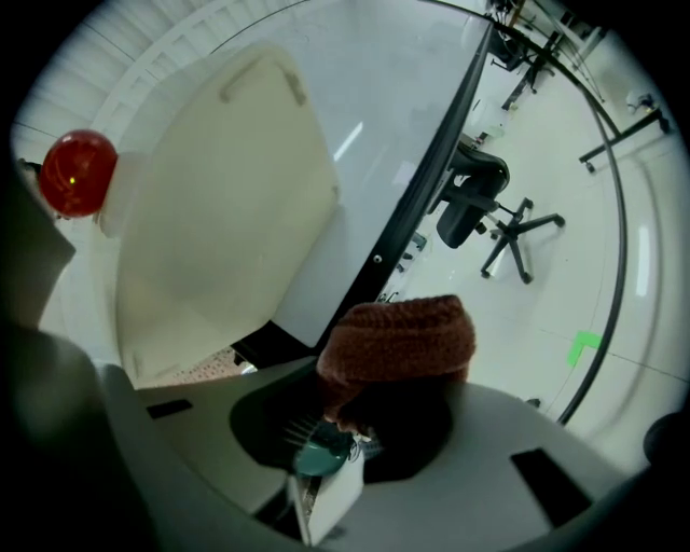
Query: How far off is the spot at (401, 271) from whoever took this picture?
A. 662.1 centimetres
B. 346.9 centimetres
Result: B.
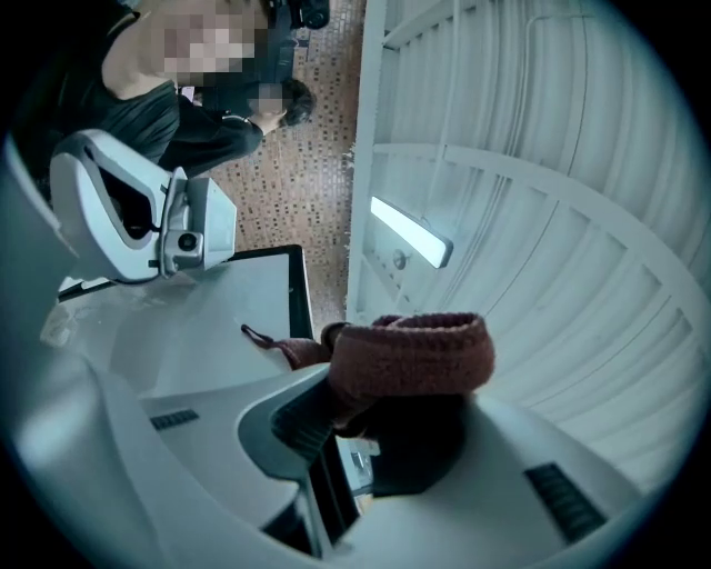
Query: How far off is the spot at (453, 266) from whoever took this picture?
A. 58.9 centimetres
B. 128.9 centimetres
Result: B.
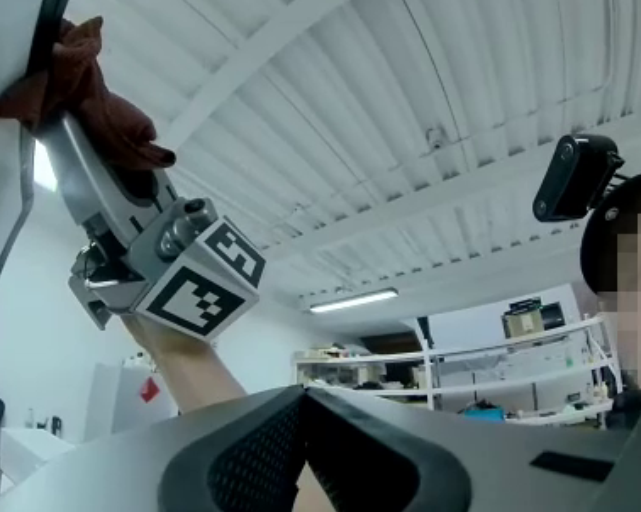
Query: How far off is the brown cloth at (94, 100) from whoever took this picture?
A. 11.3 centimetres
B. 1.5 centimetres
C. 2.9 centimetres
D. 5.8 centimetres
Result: A.
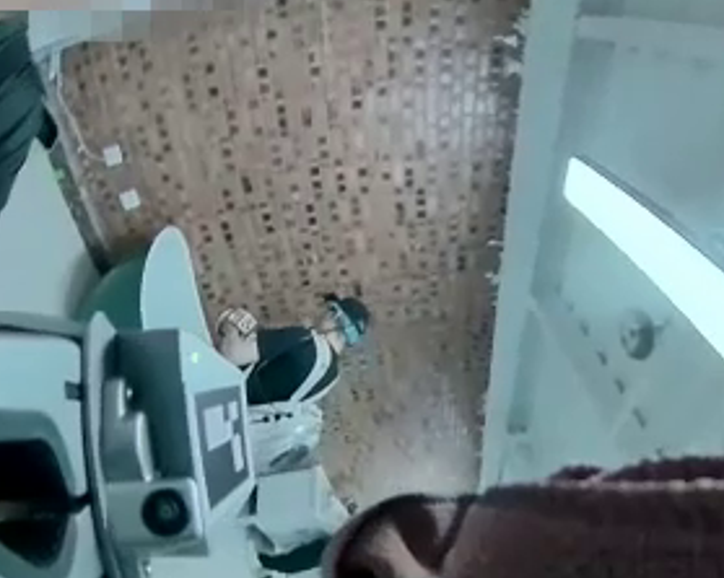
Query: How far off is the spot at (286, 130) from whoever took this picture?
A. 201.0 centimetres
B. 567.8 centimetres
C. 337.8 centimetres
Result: A.
